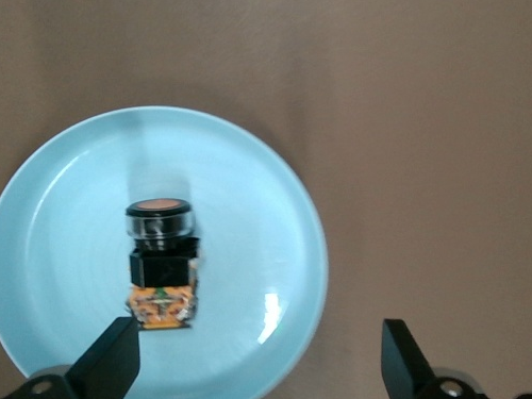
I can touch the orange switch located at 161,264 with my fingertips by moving 2 inches left, 1 inch up and 2 inches forward.
